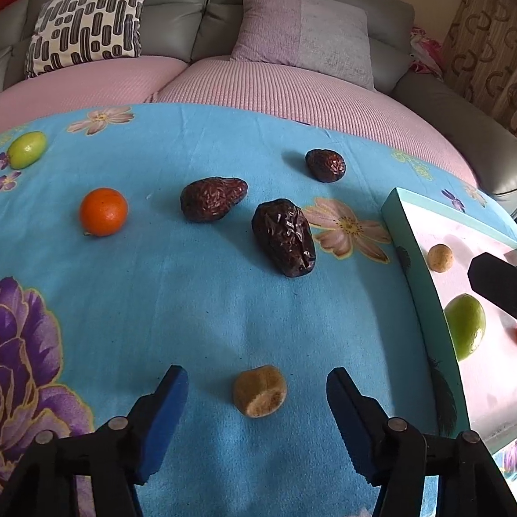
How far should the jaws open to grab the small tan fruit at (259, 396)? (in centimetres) 2.6
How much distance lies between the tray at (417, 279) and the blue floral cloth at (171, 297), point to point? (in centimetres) 17.0
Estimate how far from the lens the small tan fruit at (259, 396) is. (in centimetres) 11.4
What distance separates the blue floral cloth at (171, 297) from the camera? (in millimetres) 148
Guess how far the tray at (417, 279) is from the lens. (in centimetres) 17.3
